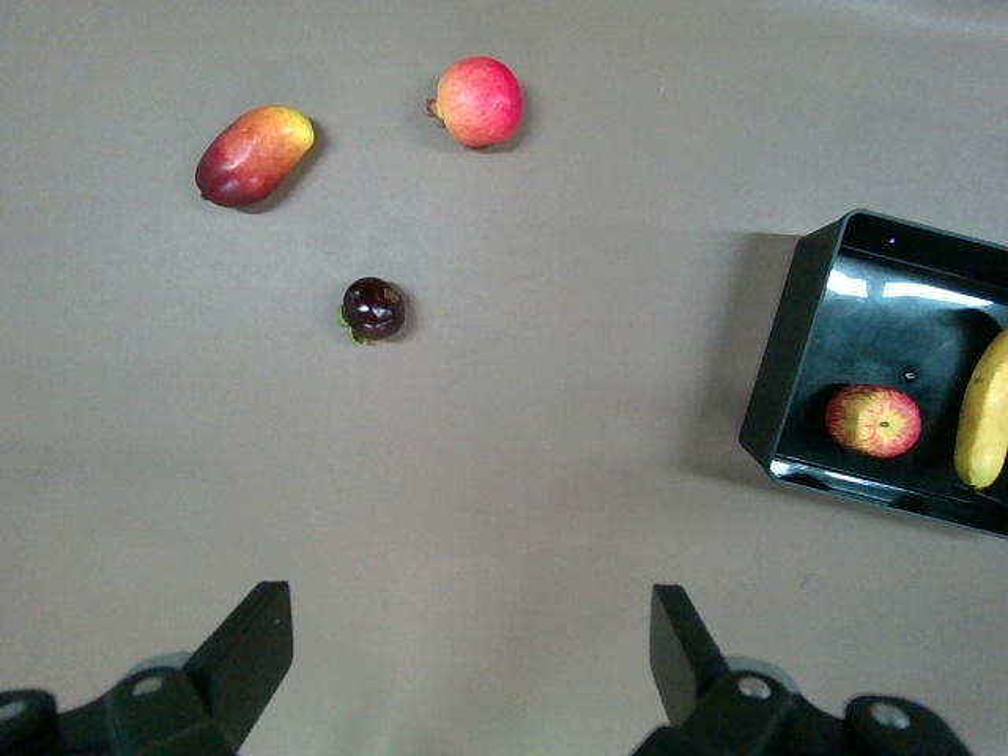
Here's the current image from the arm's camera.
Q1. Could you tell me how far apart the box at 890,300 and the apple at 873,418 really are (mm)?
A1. 135 millimeters

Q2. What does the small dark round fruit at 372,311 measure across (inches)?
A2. 2.3 inches

